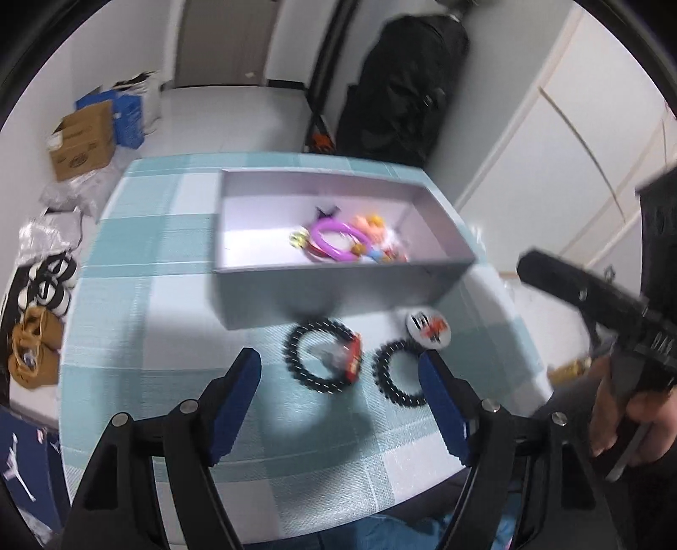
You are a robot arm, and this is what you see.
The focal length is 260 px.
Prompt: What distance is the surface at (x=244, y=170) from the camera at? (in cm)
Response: 16.8 cm

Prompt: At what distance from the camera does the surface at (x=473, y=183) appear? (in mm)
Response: 431 mm

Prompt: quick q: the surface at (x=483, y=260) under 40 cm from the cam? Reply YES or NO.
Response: YES

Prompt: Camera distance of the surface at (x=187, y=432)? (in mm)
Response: 57 mm

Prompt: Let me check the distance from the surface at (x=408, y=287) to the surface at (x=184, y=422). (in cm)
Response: 15.9 cm

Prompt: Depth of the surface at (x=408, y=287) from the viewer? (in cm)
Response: 18.1 cm

